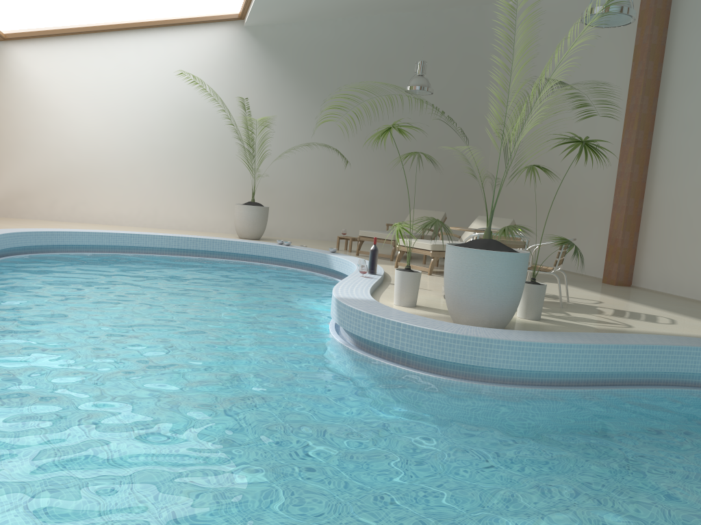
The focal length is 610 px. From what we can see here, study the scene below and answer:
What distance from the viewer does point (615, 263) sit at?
9.24m

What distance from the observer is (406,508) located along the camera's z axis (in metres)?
2.39

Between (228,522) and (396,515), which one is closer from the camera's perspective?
(228,522)

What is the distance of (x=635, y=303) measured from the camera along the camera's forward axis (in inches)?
290

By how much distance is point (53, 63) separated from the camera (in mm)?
11223

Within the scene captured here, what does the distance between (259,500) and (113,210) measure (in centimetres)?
1057

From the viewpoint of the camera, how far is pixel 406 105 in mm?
13145

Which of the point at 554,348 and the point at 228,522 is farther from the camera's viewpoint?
the point at 554,348

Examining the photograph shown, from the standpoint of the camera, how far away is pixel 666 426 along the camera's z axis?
368cm

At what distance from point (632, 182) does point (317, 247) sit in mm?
5347

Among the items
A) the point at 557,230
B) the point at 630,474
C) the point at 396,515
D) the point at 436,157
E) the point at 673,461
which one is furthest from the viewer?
the point at 436,157

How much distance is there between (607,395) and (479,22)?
11.1 m

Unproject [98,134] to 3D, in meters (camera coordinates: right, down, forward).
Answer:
(-4.80, -2.45, 11.58)

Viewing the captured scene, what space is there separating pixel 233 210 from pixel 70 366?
349 inches

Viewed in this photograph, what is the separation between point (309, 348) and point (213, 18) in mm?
9163

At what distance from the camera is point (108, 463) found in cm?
253

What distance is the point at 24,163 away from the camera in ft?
37.1

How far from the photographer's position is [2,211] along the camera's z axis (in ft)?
37.1

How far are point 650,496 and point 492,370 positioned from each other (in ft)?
5.34

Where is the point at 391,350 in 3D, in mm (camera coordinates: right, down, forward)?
(309, 667, 4606)

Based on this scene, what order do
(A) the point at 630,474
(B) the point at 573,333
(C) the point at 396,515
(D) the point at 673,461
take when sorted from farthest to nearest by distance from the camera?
(B) the point at 573,333, (D) the point at 673,461, (A) the point at 630,474, (C) the point at 396,515

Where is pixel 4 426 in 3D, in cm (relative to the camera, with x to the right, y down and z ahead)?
(-160, 76, 280)

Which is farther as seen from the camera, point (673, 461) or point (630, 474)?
point (673, 461)
